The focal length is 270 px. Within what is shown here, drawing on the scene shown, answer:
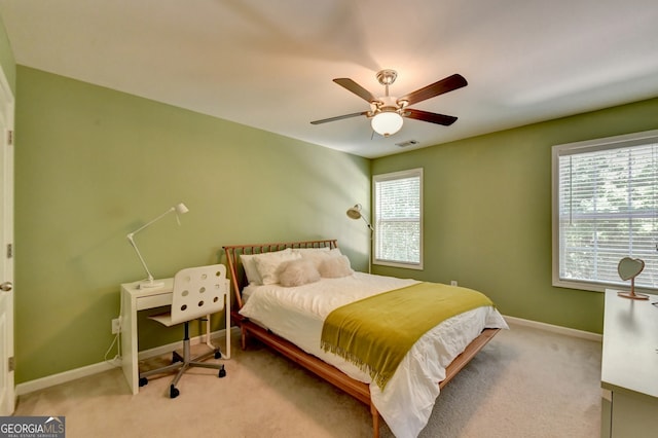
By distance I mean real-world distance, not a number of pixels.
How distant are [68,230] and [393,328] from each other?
285 cm

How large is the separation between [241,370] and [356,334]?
1358mm

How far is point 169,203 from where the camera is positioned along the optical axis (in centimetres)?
295

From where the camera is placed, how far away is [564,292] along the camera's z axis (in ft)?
10.8

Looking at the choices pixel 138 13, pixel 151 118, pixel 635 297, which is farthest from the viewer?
pixel 151 118

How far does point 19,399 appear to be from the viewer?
6.91 feet

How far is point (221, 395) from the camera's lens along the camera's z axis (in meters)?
2.19

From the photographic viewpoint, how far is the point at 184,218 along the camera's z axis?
306 centimetres

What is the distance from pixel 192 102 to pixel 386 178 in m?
3.37

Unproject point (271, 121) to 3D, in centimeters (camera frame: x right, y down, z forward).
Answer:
(-72, -123, 345)

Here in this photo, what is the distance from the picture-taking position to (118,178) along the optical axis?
2.66 metres

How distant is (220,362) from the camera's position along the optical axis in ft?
8.86

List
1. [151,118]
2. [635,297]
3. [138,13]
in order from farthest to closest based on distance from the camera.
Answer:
[151,118], [635,297], [138,13]

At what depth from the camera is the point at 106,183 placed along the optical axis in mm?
2588

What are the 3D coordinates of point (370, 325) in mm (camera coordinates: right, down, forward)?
(290, 740, 1901)

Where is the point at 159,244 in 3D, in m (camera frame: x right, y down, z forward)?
(-1.78, 0.27, 2.88)

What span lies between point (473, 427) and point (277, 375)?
1.57 metres

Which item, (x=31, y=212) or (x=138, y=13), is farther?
(x=31, y=212)

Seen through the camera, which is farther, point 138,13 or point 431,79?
point 431,79

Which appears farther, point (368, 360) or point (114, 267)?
point (114, 267)

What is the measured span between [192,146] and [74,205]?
4.00 ft

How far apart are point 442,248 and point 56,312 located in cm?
461

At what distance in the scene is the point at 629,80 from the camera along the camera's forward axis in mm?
2438
